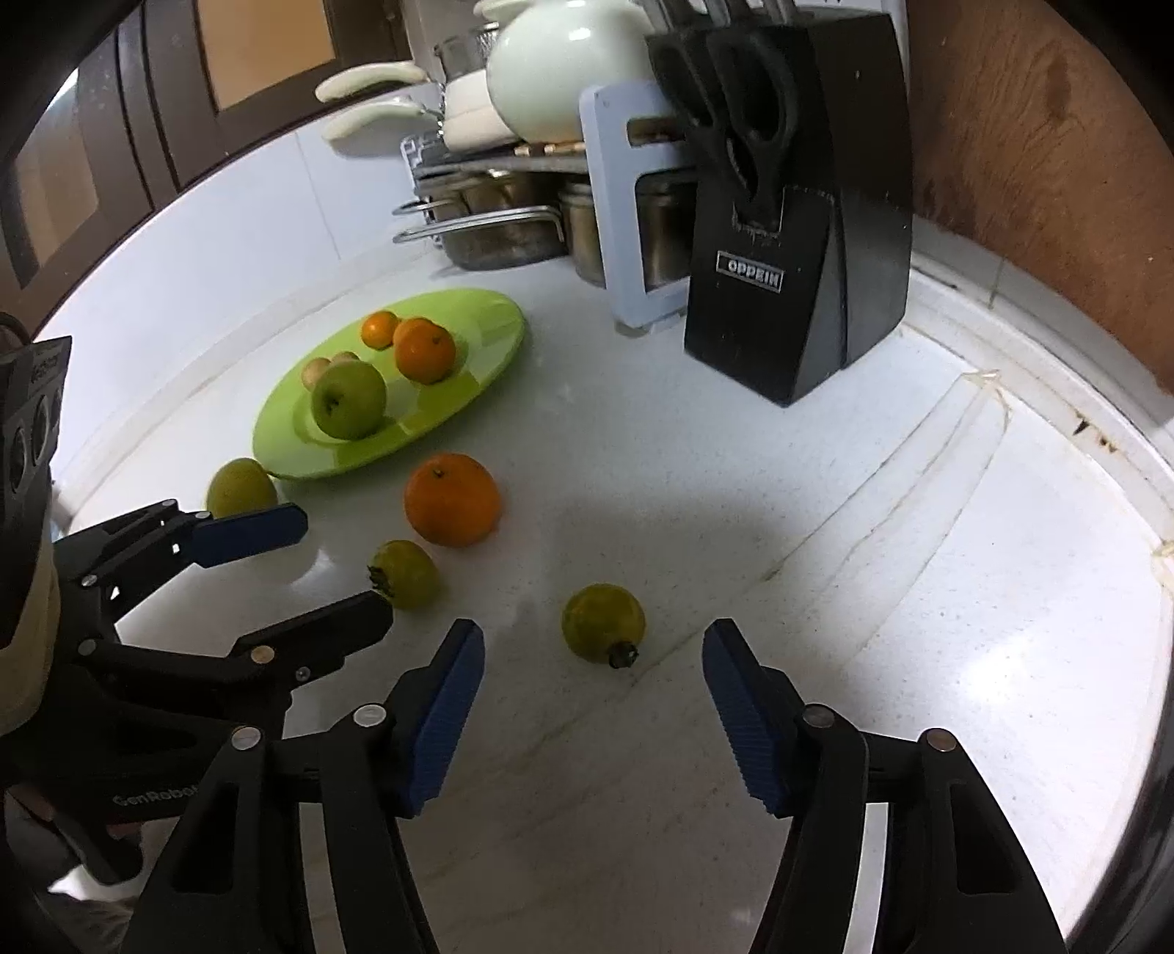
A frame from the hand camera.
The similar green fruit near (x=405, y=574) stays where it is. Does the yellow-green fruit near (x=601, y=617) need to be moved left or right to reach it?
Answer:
left
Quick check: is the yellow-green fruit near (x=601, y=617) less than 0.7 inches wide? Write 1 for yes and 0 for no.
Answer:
0
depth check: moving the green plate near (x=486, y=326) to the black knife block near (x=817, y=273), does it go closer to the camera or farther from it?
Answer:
closer
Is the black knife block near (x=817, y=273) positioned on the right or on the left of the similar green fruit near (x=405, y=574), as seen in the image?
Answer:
right
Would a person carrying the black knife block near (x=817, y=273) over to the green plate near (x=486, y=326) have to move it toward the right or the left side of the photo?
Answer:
left
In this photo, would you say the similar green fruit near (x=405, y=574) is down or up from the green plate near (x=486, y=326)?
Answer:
down
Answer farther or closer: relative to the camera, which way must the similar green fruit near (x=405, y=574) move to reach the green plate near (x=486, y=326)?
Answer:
farther
